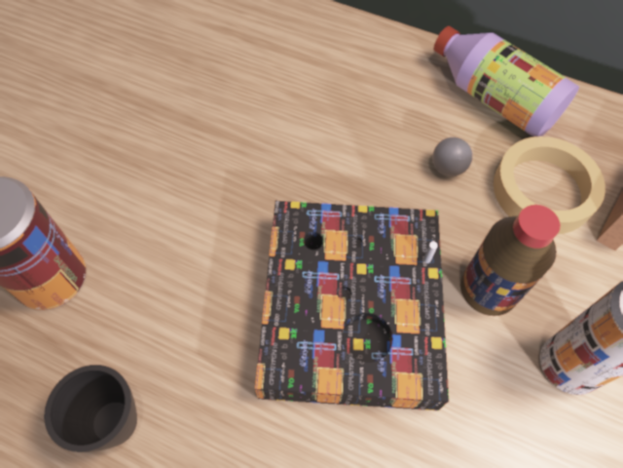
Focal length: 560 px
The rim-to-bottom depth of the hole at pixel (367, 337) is 16 mm.
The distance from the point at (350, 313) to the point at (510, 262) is 133 mm.
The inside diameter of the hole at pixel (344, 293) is 13 mm.
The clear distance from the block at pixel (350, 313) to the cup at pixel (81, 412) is 90 mm.
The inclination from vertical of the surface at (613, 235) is 0°.
